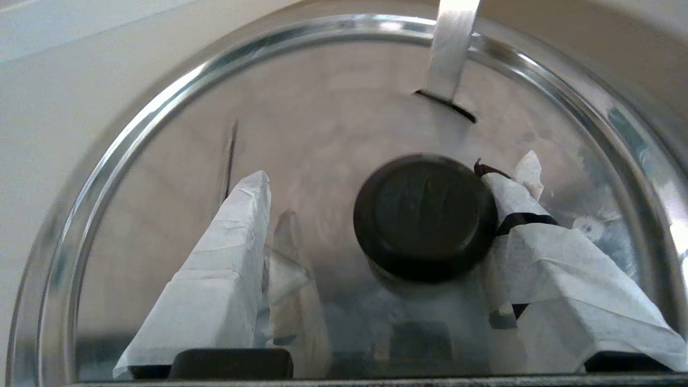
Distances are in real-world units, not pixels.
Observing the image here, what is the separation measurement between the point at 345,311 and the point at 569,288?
0.242 feet

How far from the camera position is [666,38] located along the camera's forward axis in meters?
0.15

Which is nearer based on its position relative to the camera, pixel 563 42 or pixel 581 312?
pixel 581 312

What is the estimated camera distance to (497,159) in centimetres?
14.2

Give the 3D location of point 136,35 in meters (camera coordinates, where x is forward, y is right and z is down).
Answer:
(0.219, -0.134, -0.102)

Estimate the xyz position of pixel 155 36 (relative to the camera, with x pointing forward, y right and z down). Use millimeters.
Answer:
(215, -120, -99)

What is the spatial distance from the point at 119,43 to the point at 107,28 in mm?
19

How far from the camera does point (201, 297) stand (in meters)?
0.08

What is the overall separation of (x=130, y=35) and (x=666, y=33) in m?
0.29

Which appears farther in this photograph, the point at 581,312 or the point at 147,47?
the point at 147,47

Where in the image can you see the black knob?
[422,215]

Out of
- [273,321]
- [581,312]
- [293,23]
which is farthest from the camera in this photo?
[293,23]

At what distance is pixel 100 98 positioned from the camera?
20.1 cm

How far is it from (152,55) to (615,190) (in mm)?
246

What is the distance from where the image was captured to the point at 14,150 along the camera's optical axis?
0.20 metres

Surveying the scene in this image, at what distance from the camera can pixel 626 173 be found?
125 millimetres

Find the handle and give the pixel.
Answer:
[451, 48]

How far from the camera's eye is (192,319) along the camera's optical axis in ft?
0.23

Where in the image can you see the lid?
(332, 123)

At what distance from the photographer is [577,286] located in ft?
0.25
